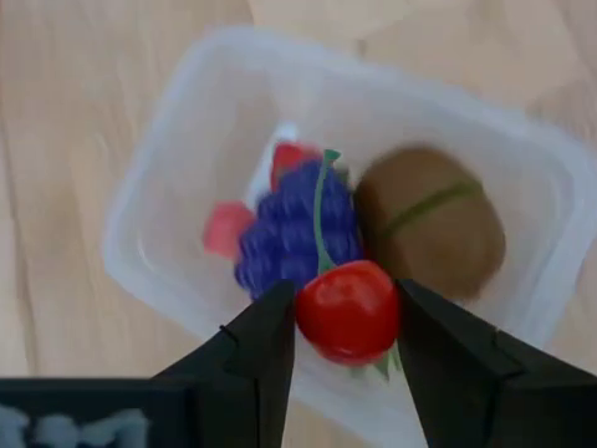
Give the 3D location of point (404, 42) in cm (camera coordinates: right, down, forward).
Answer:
(5.4, -9.2, 20.4)

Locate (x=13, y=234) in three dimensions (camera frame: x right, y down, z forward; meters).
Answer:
(-0.184, 0.007, 0.261)

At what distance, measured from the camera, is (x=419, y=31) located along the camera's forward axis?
20.3cm

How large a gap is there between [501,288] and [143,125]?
214 mm

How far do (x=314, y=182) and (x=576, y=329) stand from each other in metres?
0.127

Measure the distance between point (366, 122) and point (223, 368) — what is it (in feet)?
0.550

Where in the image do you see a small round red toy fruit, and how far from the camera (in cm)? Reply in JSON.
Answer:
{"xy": [348, 310], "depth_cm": 9.0}

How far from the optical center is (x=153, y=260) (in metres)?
0.186

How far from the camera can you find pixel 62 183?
0.255 meters

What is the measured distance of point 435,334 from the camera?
0.077 meters

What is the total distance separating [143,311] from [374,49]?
18.9 centimetres

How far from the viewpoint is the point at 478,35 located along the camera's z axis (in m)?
0.194

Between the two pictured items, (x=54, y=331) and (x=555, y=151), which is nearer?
(x=555, y=151)

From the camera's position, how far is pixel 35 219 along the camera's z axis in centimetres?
25.8

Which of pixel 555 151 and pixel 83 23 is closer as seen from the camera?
pixel 555 151

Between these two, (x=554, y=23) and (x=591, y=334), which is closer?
(x=591, y=334)

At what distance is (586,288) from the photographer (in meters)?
0.167

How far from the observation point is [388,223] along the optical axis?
0.149 meters
